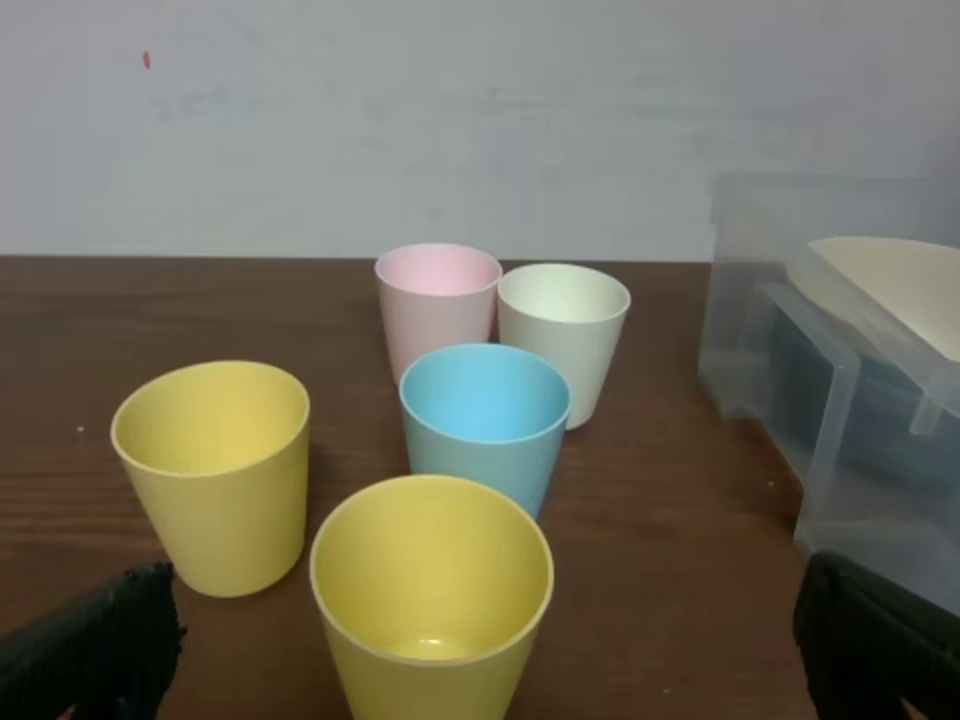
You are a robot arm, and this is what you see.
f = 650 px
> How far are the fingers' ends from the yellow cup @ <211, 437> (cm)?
23.1 centimetres from the fingertips.
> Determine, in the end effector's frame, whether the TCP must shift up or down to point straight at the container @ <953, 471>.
In the gripper frame, pointing straight at the container @ <953, 471> requires the gripper to move down.
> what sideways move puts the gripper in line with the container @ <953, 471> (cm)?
That's 17.5 centimetres to the right.
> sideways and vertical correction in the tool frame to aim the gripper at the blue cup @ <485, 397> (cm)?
The in-plane displacement from the gripper axis to the blue cup @ <485, 397> amounts to 0.5 centimetres to the right and 8.5 centimetres down.
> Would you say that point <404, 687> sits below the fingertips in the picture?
Yes.
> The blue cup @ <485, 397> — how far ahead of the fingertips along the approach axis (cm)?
Estimated 21.1 centimetres.
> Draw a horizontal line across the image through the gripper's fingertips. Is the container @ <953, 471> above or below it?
In the image, the container @ <953, 471> is above the gripper's fingertips.
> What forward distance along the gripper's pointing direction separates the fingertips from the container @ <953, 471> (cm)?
Estimated 12.3 centimetres.
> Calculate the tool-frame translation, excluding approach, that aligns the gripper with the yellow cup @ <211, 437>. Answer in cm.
You'd move 12.0 centimetres to the left and 8.8 centimetres down.
